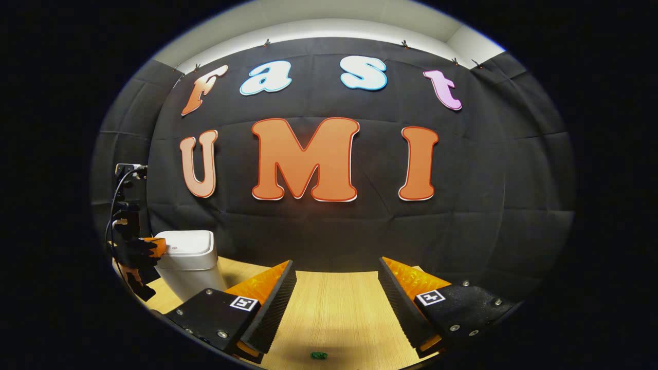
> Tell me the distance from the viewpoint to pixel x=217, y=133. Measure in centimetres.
About 50.9 cm.
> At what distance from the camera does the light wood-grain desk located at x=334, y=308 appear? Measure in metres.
About 0.415 m.
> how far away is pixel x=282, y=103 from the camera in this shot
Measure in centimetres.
About 47.9 cm.
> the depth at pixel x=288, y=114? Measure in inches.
About 19.2 in.
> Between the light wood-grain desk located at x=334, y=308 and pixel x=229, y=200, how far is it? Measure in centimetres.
About 56.5 cm.
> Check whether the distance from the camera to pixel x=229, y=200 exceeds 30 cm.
Yes.
